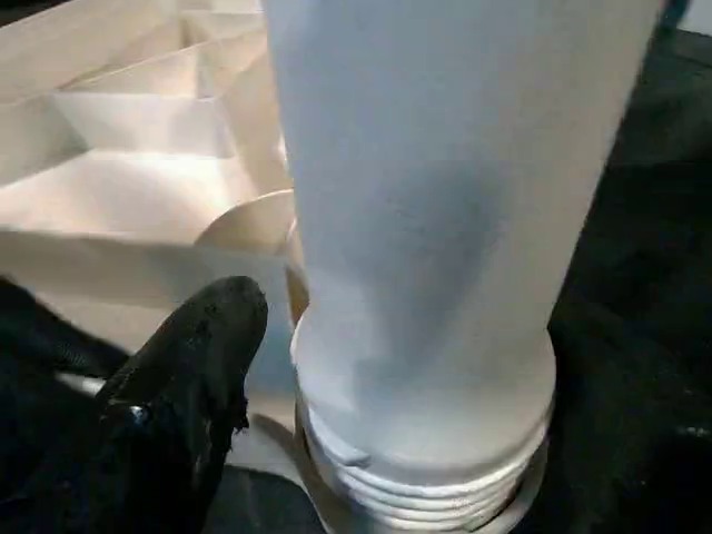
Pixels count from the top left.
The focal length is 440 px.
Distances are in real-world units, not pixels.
The direct distance between point (96, 40) and point (251, 46) works out to 15.1 centimeters.
Along the camera's viewing axis, point (251, 46) is 31.2 centimeters out.
Point (96, 40) appears at a camera distance of 35.9 centimeters.
